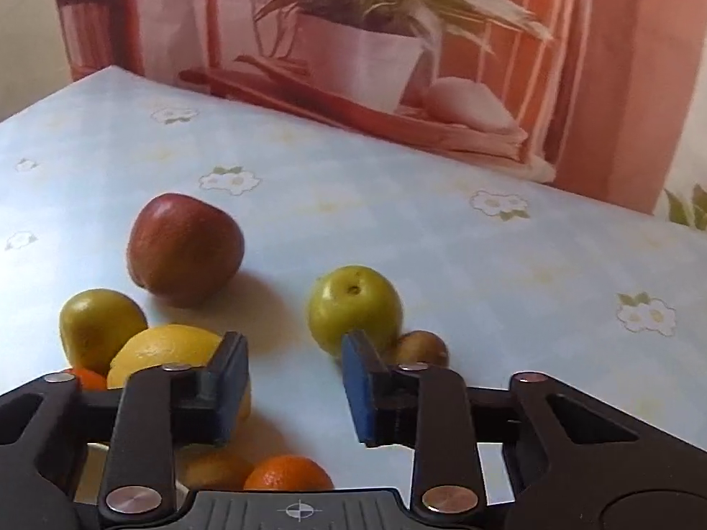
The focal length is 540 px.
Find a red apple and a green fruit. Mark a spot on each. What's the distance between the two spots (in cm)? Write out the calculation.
Red apple: at (188, 247), depth: about 27.2 cm
Green fruit: at (352, 296), depth: about 25.0 cm
Gap in the image plane: about 8.4 cm
Depth gap = 27.2 - 25.0 = 2.2 cm
Distance = sqrt(gap in the image plane^2 + depth gap^2) = sqrt(8.4^2 + 2.2^2) = 8.7 cm
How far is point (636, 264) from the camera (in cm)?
31.0
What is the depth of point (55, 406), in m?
0.078
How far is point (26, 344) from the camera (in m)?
0.279
